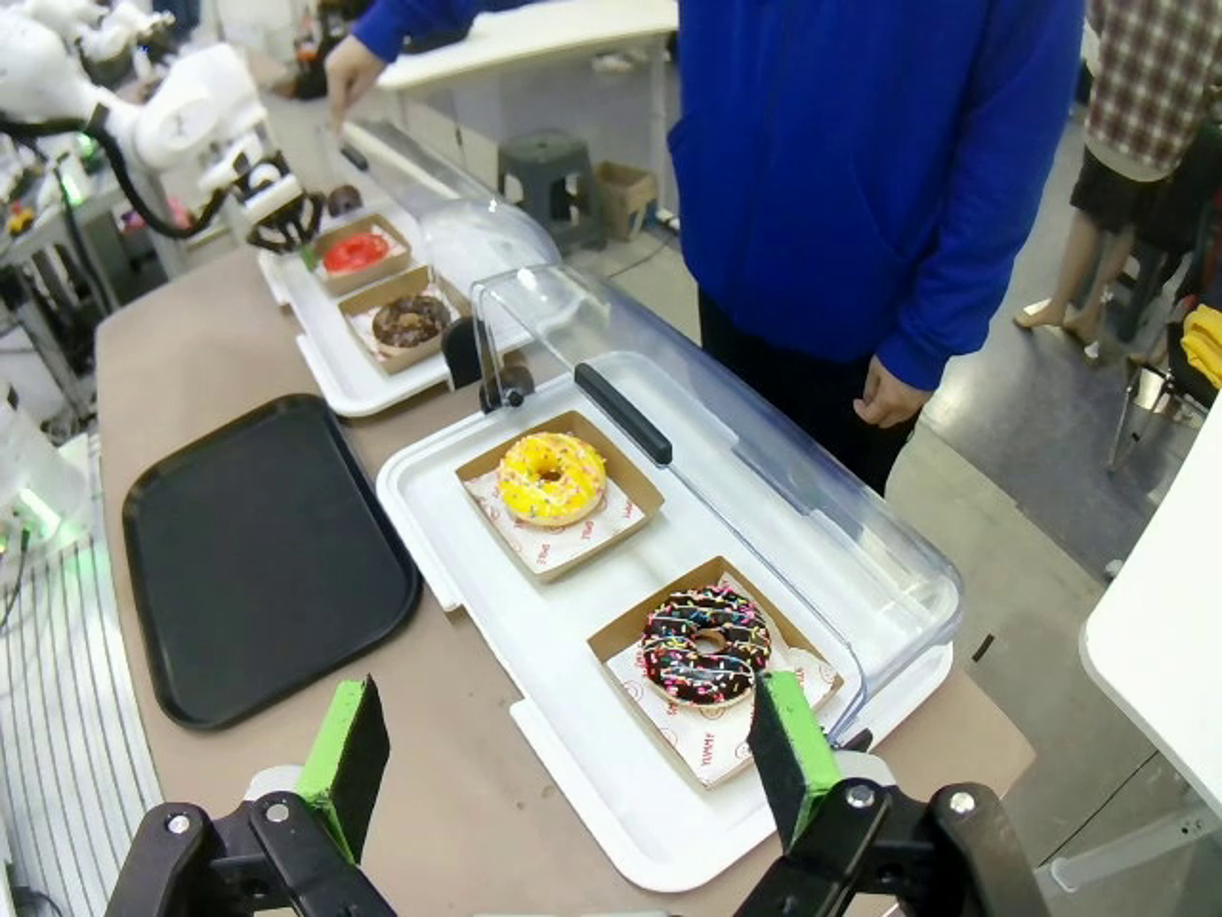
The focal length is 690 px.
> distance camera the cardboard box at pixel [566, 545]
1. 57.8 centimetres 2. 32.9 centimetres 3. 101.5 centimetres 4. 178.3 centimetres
1.
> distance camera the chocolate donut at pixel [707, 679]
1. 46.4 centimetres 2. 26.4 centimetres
1.
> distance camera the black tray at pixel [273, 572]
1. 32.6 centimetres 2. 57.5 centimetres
2.
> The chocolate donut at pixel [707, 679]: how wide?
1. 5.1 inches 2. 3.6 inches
2.
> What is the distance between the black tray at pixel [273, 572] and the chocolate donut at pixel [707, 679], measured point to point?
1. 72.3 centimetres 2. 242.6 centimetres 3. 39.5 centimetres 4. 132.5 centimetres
3.
